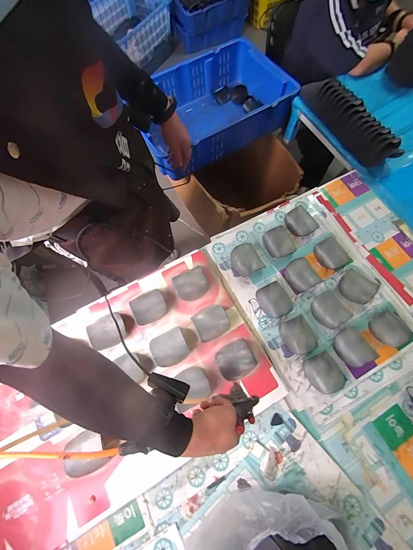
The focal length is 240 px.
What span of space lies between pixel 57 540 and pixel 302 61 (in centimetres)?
192.0

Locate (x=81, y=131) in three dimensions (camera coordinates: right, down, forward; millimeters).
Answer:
(-146, -169, 277)

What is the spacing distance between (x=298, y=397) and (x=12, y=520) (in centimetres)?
72.2

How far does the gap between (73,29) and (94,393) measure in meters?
0.422

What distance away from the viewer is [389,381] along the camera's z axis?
2.071 ft

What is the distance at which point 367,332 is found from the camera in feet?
2.176

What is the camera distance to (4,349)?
0.209 meters

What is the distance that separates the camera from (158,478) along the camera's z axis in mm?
552

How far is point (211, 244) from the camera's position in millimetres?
733

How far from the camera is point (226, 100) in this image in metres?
1.205

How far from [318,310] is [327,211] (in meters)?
0.346

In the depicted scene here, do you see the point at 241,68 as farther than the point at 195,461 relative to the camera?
Yes

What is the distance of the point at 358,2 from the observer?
0.971 meters

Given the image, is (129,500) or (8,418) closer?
(129,500)

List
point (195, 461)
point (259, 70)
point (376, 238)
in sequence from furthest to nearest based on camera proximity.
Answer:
1. point (259, 70)
2. point (376, 238)
3. point (195, 461)

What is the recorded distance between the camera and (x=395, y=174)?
0.871m

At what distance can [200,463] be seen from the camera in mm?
560

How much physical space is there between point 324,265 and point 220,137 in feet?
2.163

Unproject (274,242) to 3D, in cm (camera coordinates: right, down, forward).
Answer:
(20.8, -10.0, 72.2)

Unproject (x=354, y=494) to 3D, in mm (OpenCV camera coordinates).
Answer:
(347, 513, 552)

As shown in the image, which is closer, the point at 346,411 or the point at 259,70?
the point at 346,411

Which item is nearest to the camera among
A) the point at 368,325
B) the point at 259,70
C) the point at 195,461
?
the point at 195,461

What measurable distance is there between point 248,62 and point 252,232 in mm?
982
